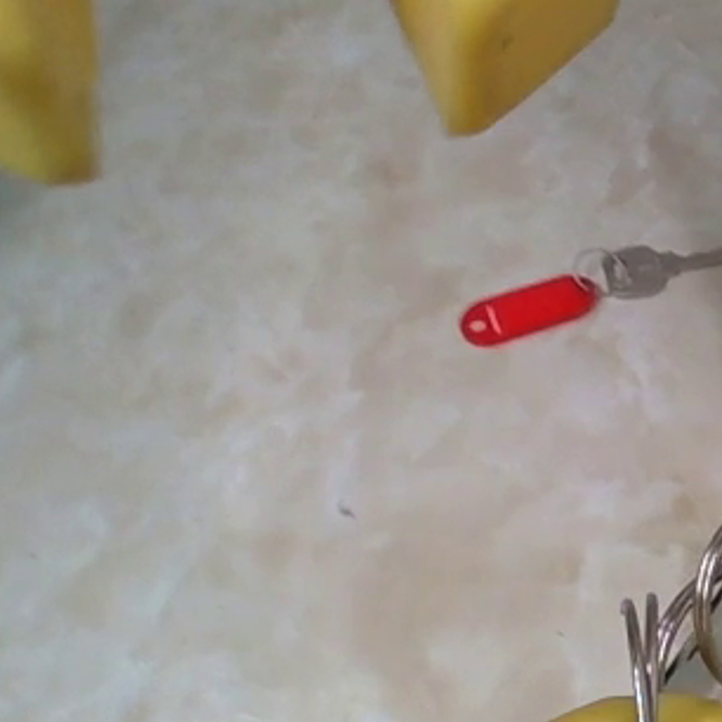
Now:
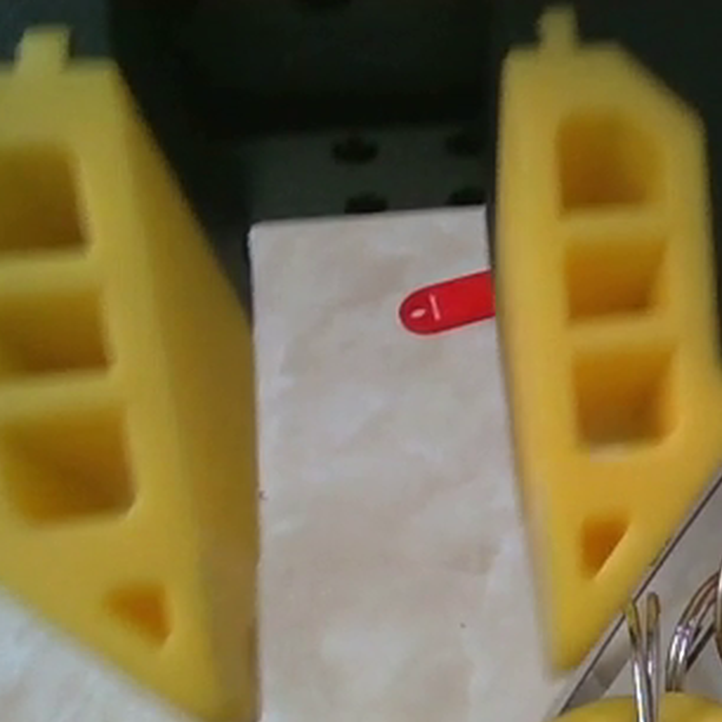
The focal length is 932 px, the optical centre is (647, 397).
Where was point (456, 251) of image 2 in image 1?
[509, 262]
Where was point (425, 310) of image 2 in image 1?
[485, 322]
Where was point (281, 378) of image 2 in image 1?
[351, 394]
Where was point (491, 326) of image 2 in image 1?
[551, 338]
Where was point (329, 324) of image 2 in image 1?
[390, 338]
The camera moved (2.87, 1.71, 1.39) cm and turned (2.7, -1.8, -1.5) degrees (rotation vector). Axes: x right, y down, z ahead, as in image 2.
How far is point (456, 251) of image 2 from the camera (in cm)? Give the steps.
Same point in image 1: (509, 262)
Lens distortion: small
With the camera's turn undone = (509, 262) rotated by (-2.7, 1.8, 1.5) degrees = (542, 304)
Parallax in x = 542 − 456 = 86 px
Pixels from centre = 542 − 647 = -105 px
Depth = (focal length × move right − pixels from centre × move ahead) / parallax = (932 × 2.87 − (-105) × 1.39) / 86 = (2674.84 − (-145.95)) / 86 = 2820.79 / 86 = 32.8 cm
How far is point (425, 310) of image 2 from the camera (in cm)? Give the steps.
Same point in image 1: (485, 322)
Lens distortion: small
With the camera's turn undone = (485, 322) rotated by (-2.7, 1.8, 1.5) degrees = (517, 363)
Parallax in x = 517 − 425 = 92 px
Pixels from centre = 517 − 647 = -130 px
Depth = (focal length × move right − pixels from centre × move ahead) / parallax = (932 × 2.87 − (-130) × 1.39) / 92 = (2674.84 − (-180.7)) / 92 = 2855.54 / 92 = 31.0 cm
